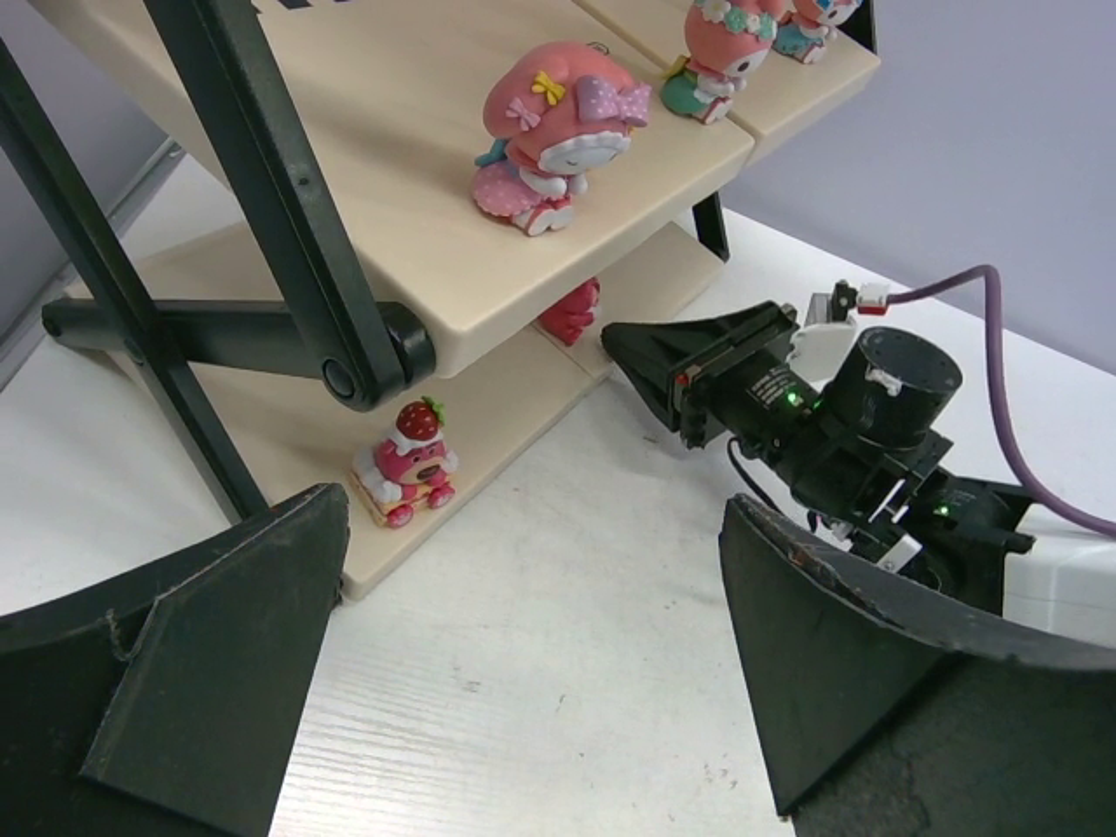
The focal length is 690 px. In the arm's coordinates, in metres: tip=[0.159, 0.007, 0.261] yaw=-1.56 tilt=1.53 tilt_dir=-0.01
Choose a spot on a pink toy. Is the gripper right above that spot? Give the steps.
Pink toy: pixel (564, 114)
Spot straight below the gripper: (362, 738)
Offset right in the picture ≈ -0.007 m (as if seen from straight overhead; perspective puts the point's pixel right of the landing spot)
Offset up in the picture ≈ 0.094 m
Picture right, in the arm's axes = (cos(yaw), sin(yaw)) = (cos(-1.56), sin(-1.56)) = (0.011, -1.000)
Picture up, in the arm's axes = (-sin(yaw), cos(yaw)) = (1.000, 0.011)
Move = offset right × picture right + offset up × picture up = -0.007 × (0.011, -1.000) + 0.094 × (1.000, 0.011) = (0.094, 0.008) m
New position = tip + move = (0.159, 0.007) + (0.094, 0.008) = (0.253, 0.015) m
Distance to move = √(0.094² + 0.008²) = 0.094 m
Lined up (within 0.02 m)? 0.094 ≥ 0.02, so no
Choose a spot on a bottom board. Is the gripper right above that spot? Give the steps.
Bottom board: pixel (297, 436)
Spot straight below the gripper: (362, 738)
Offset right in the picture ≈ -0.066 m
Offset up in the picture ≈ 0.145 m
Picture right, in the arm's axes = (cos(yaw), sin(yaw)) = (cos(-1.56), sin(-1.56)) = (0.011, -1.000)
Picture up, in the arm's axes = (-sin(yaw), cos(yaw)) = (1.000, 0.011)
Move = offset right × picture right + offset up × picture up = -0.066 × (0.011, -1.000) + 0.145 × (1.000, 0.011) = (0.144, 0.068) m
New position = tip + move = (0.159, 0.007) + (0.144, 0.068) = (0.303, 0.075) m
Distance to move = √(0.144² + 0.068²) = 0.159 m
Lined up (within 0.02 m)? 0.159 ≥ 0.02, so no
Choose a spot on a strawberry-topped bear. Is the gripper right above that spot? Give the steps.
Strawberry-topped bear: pixel (405, 471)
Spot straight below the gripper: (362, 738)
Offset right in the picture ≈ -0.008 m (as if seen from straight overhead; perspective puts the point's pixel right of the landing spot)
Offset up in the picture ≈ 0.114 m
Picture right, in the arm's axes = (cos(yaw), sin(yaw)) = (cos(-1.56), sin(-1.56)) = (0.011, -1.000)
Picture up, in the arm's axes = (-sin(yaw), cos(yaw)) = (1.000, 0.011)
Move = offset right × picture right + offset up × picture up = -0.008 × (0.011, -1.000) + 0.114 × (1.000, 0.011) = (0.114, 0.009) m
New position = tip + move = (0.159, 0.007) + (0.114, 0.009) = (0.273, 0.016) m
Distance to move = √(0.114² + 0.009²) = 0.114 m
Lined up (within 0.02 m)? 0.114 ≥ 0.02, so no
